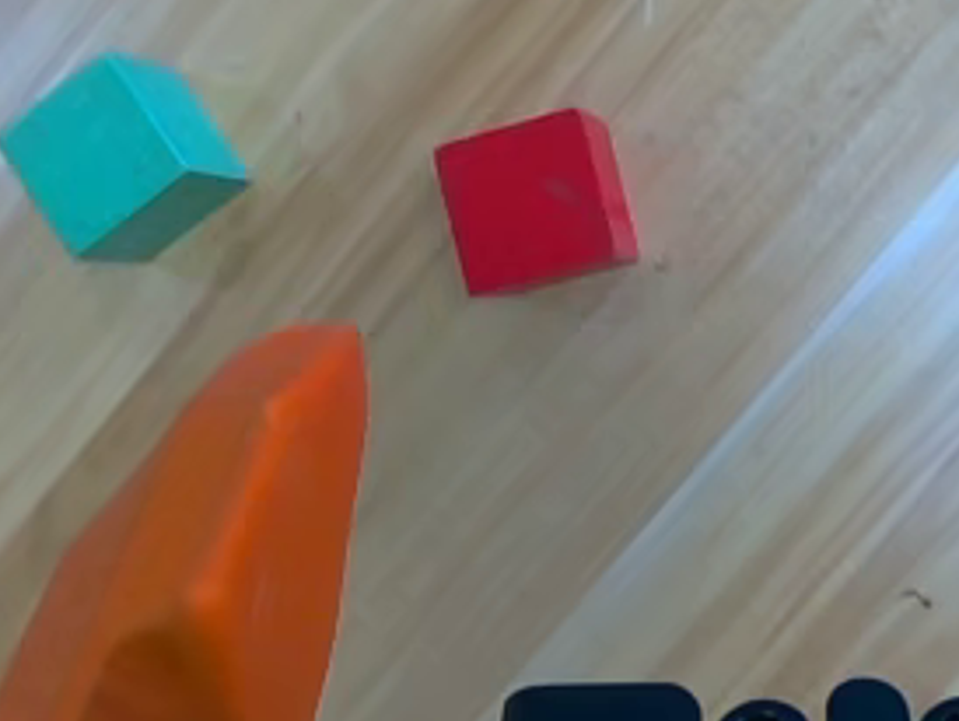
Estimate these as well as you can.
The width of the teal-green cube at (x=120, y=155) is 2.0 inches.
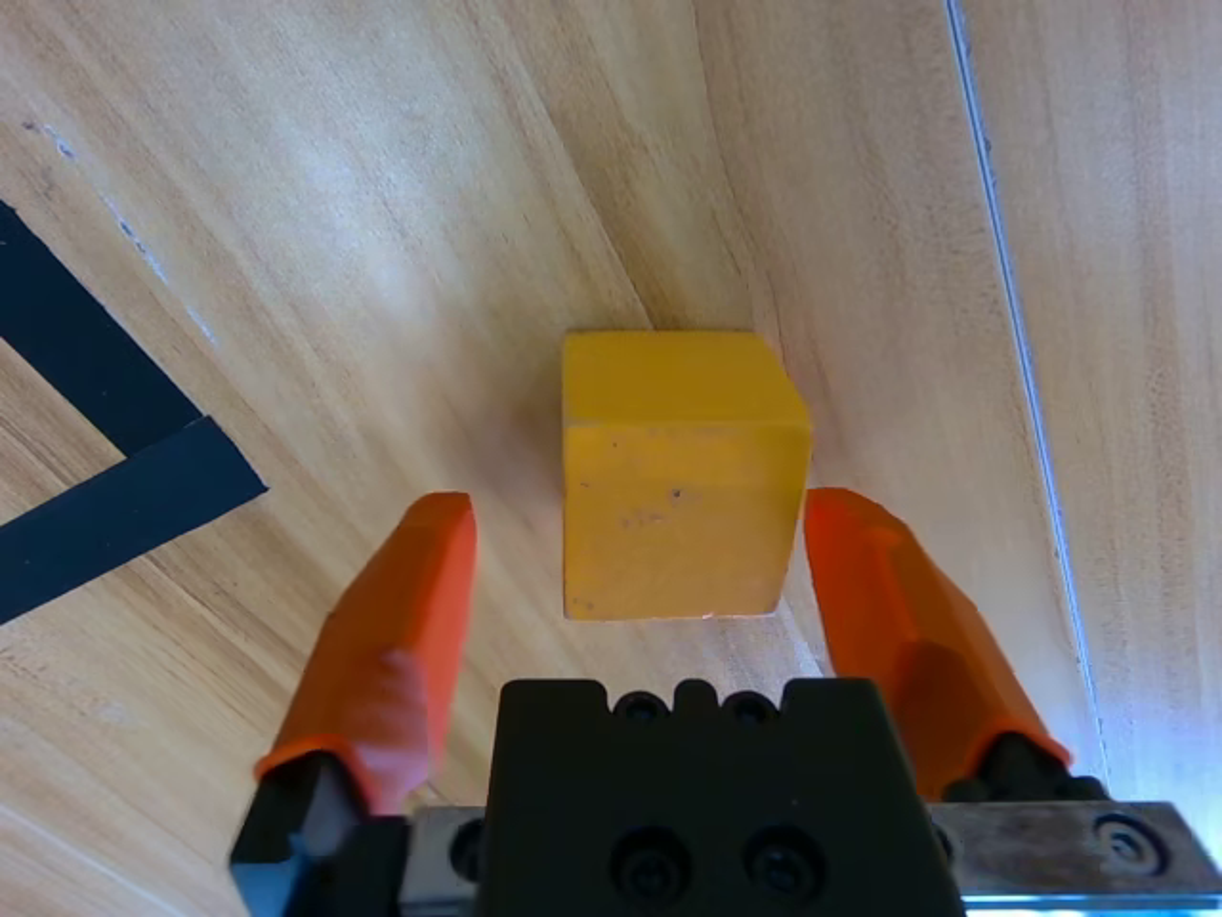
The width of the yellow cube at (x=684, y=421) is 1.5 inches.
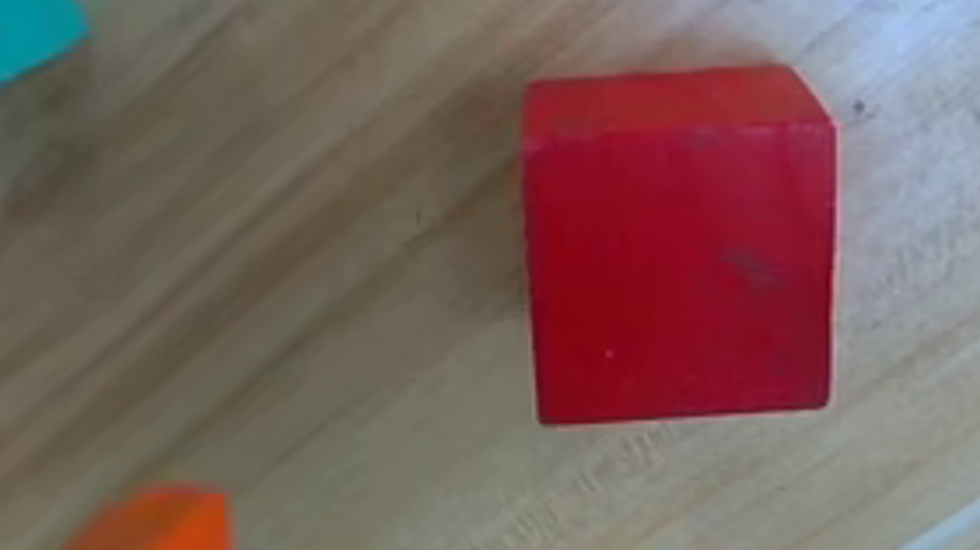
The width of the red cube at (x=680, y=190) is 1.5 inches.
